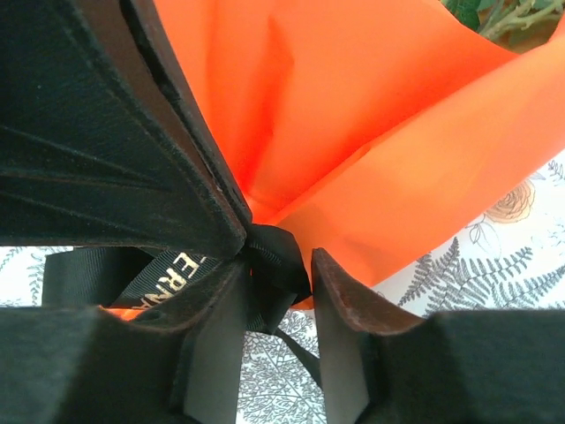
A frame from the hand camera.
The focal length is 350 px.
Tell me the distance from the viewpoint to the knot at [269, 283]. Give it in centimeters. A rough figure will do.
Somewhere near 13 cm.

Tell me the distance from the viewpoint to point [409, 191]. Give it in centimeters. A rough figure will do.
Somewhere near 16 cm.

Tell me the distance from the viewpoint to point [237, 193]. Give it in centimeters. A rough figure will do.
Somewhere near 11 cm.

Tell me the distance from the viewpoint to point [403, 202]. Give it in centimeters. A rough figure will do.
Somewhere near 16 cm.

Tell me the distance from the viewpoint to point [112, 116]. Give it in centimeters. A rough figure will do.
Somewhere near 7 cm.

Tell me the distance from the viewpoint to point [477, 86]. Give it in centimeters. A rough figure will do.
Somewhere near 16 cm.

